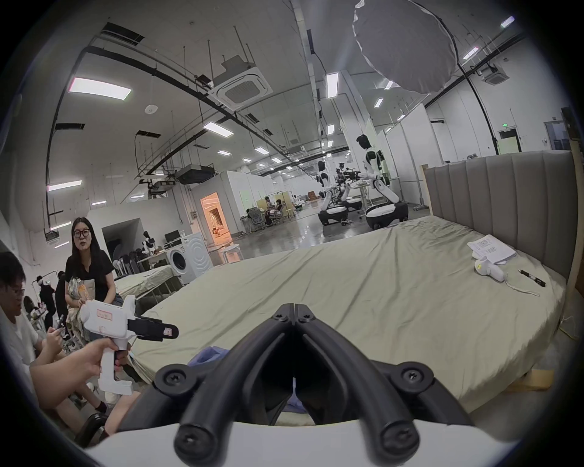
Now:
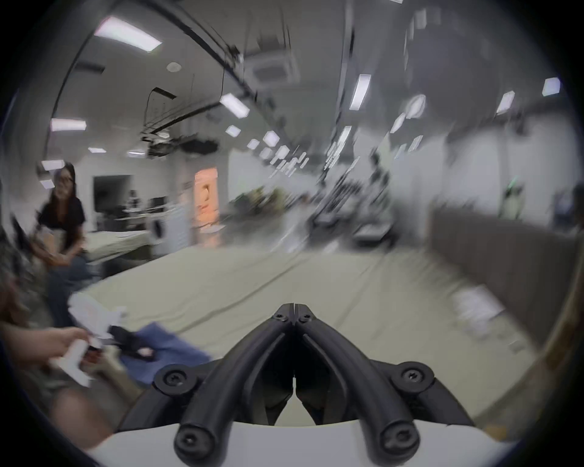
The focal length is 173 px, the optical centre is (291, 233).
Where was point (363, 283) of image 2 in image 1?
[374, 259]
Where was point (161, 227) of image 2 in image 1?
[182, 258]
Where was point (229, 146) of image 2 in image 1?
[224, 168]
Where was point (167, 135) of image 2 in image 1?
[162, 173]
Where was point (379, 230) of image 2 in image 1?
[387, 209]
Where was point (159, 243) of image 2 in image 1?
[183, 273]
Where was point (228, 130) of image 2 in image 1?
[219, 154]
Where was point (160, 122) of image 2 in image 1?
[152, 162]
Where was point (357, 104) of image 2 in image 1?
[333, 97]
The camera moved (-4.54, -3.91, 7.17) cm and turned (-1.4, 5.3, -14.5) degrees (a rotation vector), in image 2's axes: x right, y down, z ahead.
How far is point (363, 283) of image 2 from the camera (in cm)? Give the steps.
In image 1: (374, 259)
Lens distortion: too large to triangulate
Depth: about 74.5 cm
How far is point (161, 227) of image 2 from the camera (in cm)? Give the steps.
In image 1: (182, 258)
Lens distortion: too large to triangulate
Depth: about 237.5 cm
